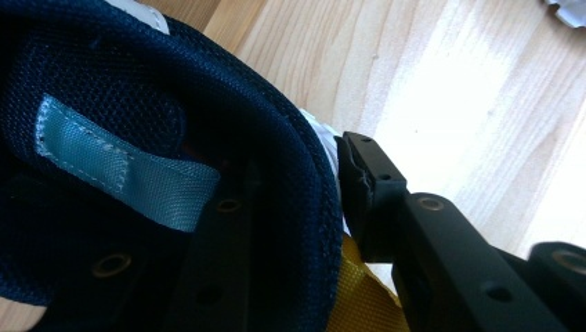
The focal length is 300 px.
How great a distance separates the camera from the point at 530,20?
0.17m

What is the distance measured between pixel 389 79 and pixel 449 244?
132 mm

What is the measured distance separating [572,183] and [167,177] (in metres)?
0.22

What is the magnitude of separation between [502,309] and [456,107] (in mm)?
151

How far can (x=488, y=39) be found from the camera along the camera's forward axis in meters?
0.17

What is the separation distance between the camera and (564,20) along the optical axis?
0.17m

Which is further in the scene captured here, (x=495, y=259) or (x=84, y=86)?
(x=84, y=86)

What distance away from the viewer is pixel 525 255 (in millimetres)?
173

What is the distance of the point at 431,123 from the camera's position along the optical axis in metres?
0.17

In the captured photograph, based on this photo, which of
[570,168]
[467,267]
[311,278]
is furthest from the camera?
[570,168]

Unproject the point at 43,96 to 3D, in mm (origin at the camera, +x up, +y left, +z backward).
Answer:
(23, 83, -99)

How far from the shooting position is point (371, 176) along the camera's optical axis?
8.5 cm

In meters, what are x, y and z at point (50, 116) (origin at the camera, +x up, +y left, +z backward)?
(0.017, 0.082, -0.100)

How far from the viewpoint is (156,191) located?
10.9cm

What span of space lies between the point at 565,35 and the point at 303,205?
0.20 meters

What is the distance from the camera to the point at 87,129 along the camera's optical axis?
0.10 metres

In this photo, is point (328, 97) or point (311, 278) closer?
point (311, 278)
